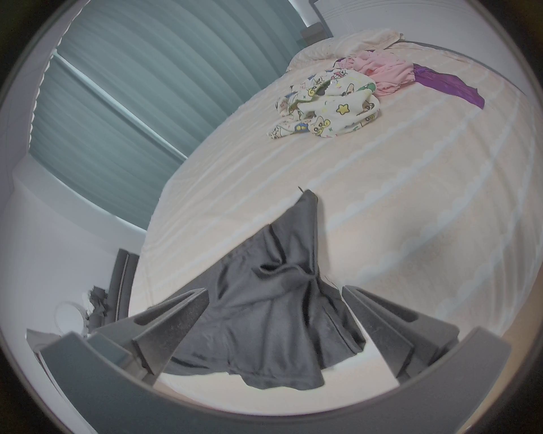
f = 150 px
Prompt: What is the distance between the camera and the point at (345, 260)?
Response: 0.159 meters

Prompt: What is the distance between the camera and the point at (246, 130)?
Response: 0.548 meters

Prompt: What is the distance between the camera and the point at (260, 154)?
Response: 0.382 meters

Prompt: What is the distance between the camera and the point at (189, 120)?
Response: 1.154 meters

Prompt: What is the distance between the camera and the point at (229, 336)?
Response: 0.178 meters

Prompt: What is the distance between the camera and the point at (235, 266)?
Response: 0.236 meters

